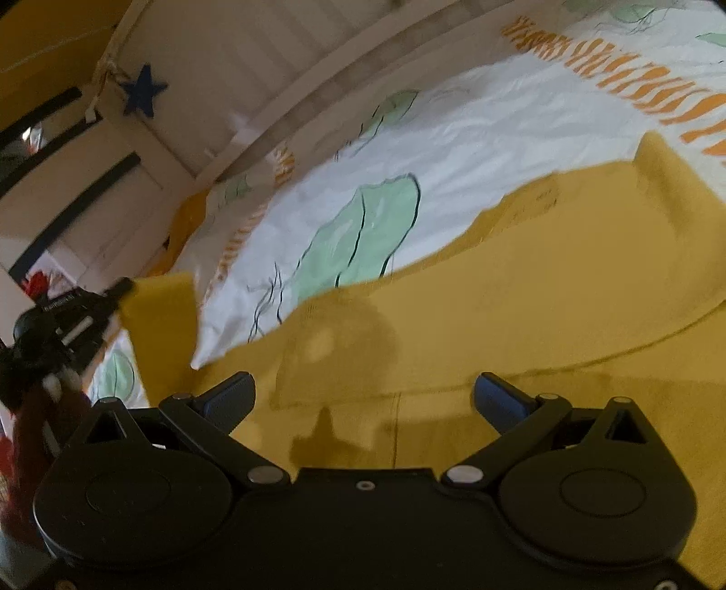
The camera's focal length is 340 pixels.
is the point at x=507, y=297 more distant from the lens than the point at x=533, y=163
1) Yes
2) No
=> 2)
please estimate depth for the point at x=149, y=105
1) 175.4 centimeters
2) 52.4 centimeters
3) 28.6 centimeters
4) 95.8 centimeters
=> 4)
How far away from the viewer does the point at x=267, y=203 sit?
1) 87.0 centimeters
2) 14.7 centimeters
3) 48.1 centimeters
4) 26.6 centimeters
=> 1)
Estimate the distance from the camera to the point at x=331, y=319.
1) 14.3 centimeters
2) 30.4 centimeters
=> 2)
